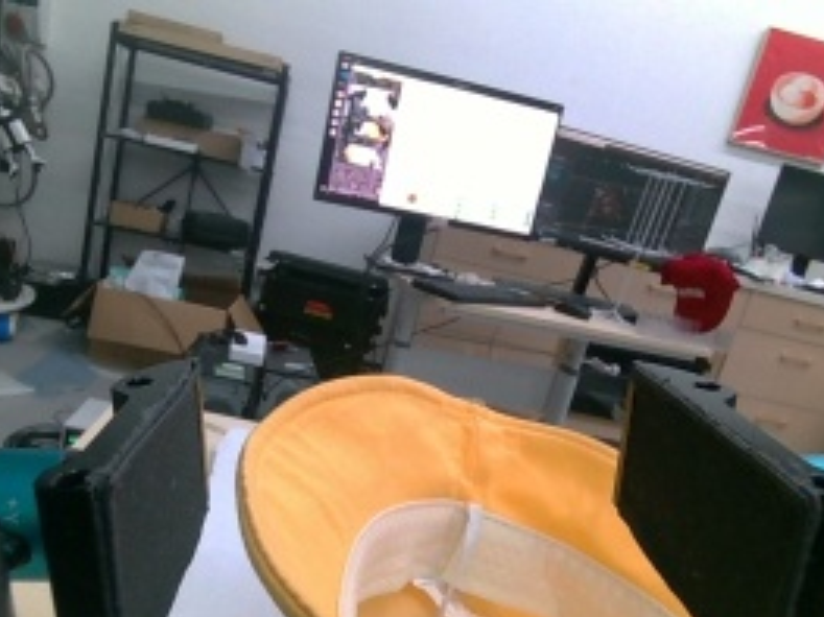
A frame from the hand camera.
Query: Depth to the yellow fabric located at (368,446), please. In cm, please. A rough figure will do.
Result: Roughly 22 centimetres.
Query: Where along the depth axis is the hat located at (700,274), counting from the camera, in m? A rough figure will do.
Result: The depth is 1.73 metres.
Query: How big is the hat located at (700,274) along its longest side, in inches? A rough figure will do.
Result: It's about 8 inches long.
